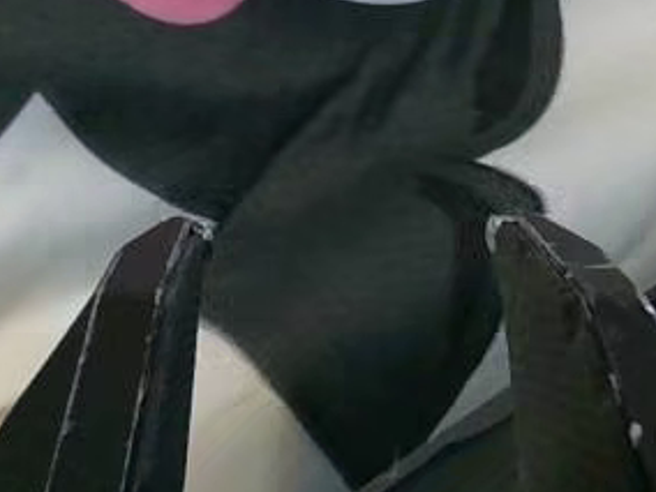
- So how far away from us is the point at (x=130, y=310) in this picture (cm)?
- 8.6cm
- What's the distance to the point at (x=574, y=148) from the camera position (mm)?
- 205mm
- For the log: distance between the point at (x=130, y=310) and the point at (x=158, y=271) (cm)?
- 0.6cm
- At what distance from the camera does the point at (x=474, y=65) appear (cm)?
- 20.6cm
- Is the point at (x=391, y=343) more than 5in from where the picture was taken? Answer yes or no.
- yes
